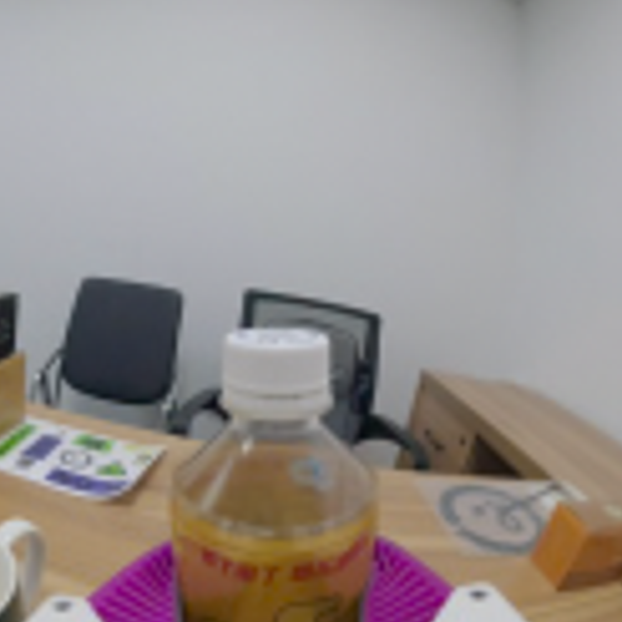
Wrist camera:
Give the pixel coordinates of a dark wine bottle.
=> No dark wine bottle in view, so I can't say.
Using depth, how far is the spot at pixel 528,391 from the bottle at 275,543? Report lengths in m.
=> approx. 1.50 m
